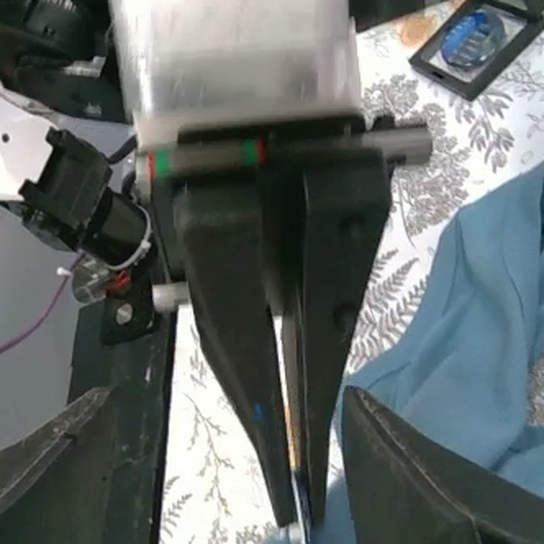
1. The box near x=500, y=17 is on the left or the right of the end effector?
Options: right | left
right
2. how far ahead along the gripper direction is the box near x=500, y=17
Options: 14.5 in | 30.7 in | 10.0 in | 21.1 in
14.5 in
